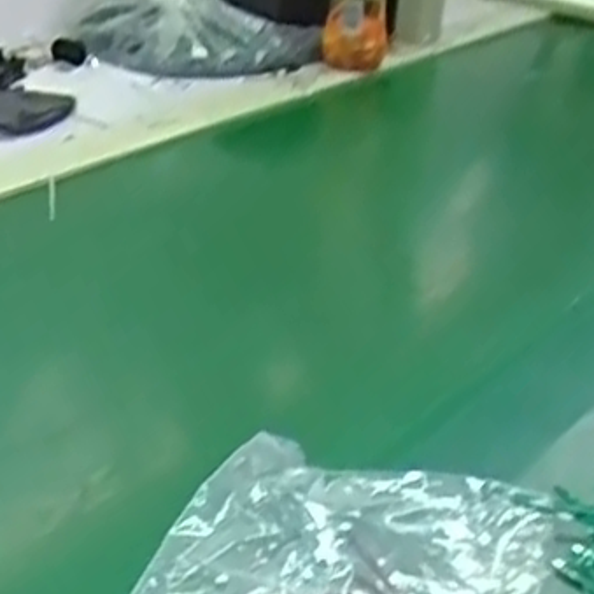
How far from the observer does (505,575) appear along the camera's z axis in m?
0.468

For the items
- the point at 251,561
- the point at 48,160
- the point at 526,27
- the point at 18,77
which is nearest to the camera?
the point at 251,561

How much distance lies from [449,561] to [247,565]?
8.9 cm

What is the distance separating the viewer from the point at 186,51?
1097mm

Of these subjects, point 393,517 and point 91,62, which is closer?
point 393,517

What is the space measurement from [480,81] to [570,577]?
4.275ft

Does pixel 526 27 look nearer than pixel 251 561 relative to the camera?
No

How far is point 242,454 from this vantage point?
1.665 ft

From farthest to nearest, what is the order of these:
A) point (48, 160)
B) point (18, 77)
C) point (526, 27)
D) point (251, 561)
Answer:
point (526, 27)
point (18, 77)
point (48, 160)
point (251, 561)

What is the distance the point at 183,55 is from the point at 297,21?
14.1cm

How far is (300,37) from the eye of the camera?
115.5 centimetres

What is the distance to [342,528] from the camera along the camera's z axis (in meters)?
0.471

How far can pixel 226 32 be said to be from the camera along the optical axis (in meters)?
1.109

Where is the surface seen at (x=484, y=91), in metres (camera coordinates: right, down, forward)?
(0.291, -0.318, 1.697)

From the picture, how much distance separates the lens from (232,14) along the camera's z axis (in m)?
1.131

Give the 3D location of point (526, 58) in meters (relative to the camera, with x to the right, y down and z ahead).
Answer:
(0.337, -0.350, 1.609)

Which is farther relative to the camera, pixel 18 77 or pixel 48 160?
pixel 18 77

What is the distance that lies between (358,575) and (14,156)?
1.892ft

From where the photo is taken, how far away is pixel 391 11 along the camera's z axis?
1258 millimetres

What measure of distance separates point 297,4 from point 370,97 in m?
0.138

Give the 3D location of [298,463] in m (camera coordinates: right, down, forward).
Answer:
(0.001, 0.077, 0.498)

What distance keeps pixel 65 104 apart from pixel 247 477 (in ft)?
1.917

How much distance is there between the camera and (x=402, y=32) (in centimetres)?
127.5
